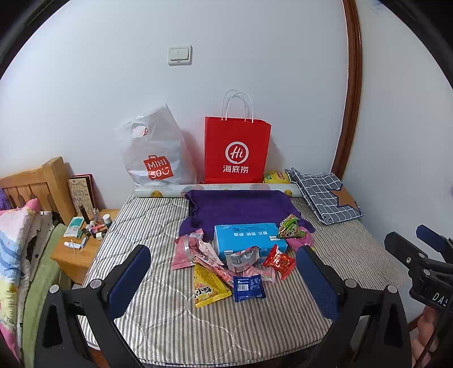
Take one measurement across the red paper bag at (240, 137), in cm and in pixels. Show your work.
Physical size ≈ 22.8 cm
Edges: (204, 137), (269, 138)
Size in pixels = sqrt((269 - 204)^2 + (138 - 137)^2) = 65 px
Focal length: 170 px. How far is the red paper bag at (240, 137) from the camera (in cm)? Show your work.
Depth = focal length * physical size / size in pixels = 170 * 22.8 / 65 = 59.6 cm
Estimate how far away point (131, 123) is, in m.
0.445
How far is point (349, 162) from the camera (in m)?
0.701
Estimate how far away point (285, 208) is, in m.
0.557
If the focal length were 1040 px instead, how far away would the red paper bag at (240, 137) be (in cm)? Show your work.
Depth = focal length * physical size / size in pixels = 1040 * 22.8 / 65 = 364.8 cm
